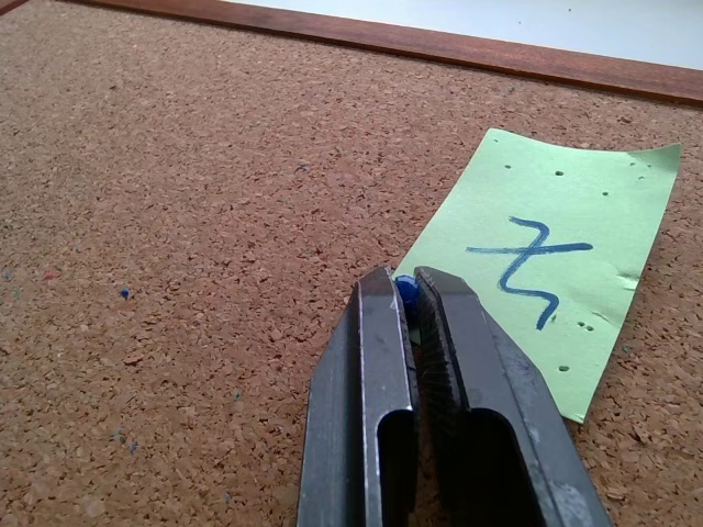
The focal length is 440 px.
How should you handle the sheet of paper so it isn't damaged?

Gently, without tearing or creasing it.

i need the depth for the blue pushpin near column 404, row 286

around 96 millimeters

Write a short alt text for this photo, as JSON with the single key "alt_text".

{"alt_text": "Dark gripper jaws holding a small blue object beside a pale green note on a cork board"}

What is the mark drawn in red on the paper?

The mark on the paper is blue, not red, and looks like a squiggly stroke crossed by a horizontal line.

